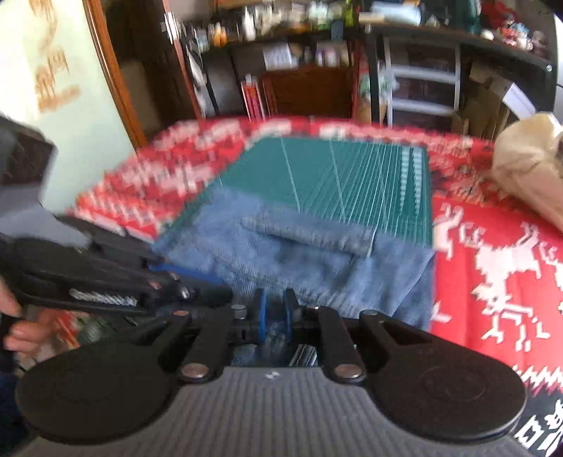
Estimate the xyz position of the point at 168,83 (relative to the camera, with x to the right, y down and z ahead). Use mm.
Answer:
(-971, -1398, 2043)

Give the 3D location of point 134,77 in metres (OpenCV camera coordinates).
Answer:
(-1.464, -1.647, 2.152)

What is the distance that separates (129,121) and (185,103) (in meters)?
0.612

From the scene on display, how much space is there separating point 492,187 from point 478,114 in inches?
46.62

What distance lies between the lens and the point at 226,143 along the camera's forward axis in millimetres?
497

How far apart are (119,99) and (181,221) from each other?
133.7 centimetres

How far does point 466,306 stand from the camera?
0.546 feet

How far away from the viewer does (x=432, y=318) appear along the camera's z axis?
0.169m

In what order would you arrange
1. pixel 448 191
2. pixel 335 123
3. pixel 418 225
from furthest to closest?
pixel 335 123
pixel 448 191
pixel 418 225

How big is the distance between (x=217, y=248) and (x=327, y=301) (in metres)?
0.110

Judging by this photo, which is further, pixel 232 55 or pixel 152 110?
pixel 152 110

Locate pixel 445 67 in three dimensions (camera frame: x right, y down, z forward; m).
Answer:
(0.986, -0.929, 1.016)

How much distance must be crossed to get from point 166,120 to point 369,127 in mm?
2587

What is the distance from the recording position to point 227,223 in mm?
257

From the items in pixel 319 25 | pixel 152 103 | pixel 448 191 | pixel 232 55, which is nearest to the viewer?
pixel 448 191

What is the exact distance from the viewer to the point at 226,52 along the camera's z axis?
173.6cm

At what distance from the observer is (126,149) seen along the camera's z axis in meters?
1.334

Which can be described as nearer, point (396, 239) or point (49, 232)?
point (49, 232)

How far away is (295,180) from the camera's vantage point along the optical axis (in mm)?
345

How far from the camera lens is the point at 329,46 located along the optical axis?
45.81 inches

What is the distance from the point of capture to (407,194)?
0.929 ft

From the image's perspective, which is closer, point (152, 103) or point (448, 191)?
point (448, 191)

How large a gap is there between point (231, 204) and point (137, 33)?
2.773 metres
